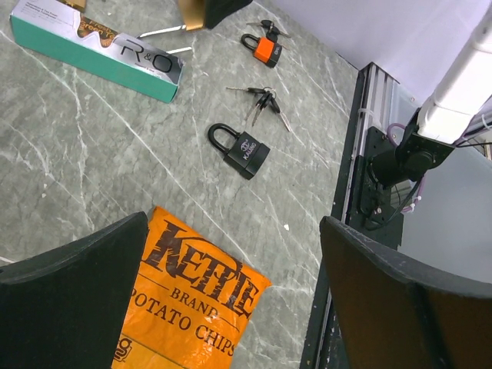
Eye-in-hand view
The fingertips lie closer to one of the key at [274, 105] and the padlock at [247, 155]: the padlock.
